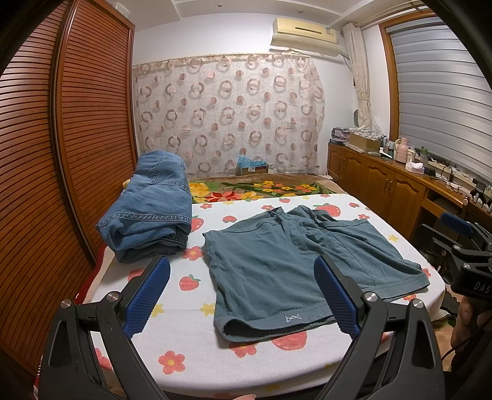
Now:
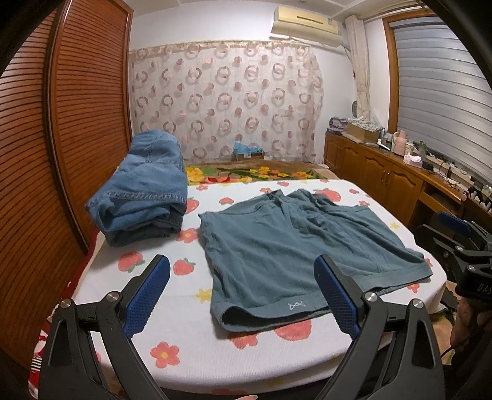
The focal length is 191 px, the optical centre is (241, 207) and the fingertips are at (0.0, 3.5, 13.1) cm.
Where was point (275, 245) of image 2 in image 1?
[275, 262]
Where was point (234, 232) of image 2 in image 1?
[236, 250]
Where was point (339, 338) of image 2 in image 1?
[333, 348]
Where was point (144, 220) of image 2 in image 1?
[152, 239]
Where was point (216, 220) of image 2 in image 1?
[220, 238]
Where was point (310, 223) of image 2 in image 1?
[308, 240]
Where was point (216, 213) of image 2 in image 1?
[219, 231]
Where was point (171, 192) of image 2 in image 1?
[177, 213]
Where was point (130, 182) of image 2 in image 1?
[138, 204]
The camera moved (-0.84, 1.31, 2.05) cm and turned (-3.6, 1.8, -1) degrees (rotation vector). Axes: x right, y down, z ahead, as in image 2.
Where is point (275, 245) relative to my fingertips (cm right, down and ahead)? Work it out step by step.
Same point in image 1: (275, 262)
Lens distortion: small
Without the rotation = (275, 262) rotated by (3.6, -1.8, 1) degrees = (268, 249)
Shift in x = 268 - 275 = -7 px, too small to triangulate
Estimated depth ≈ 29.6 cm
Right of the camera ≈ 5.5 cm
Down from the camera ≈ 5.9 cm
Offset = (right, down, depth) - fingertips = (5.5, 5.9, 29.6) - (0.0, 3.5, 13.1) = (5.5, 2.4, 16.5) cm
If I closed now, would that point be between the fingertips? no
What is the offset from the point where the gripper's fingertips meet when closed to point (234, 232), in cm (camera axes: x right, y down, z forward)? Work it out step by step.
Same point in image 1: (236, 250)
Lens distortion: small
Without the rotation = (236, 250) rotated by (3.6, -1.8, 1) degrees = (229, 237)
Shift in x = 229 - 234 = -5 px, too small to triangulate
Estimated depth ≈ 32.1 cm
Right of the camera ≈ -1.3 cm
Down from the camera ≈ 4.1 cm
Offset = (right, down, depth) - fingertips = (-1.3, 4.1, 32.1) - (0.0, 3.5, 13.1) = (-1.3, 0.6, 19.0) cm
If I closed now, would that point be between the fingertips? no
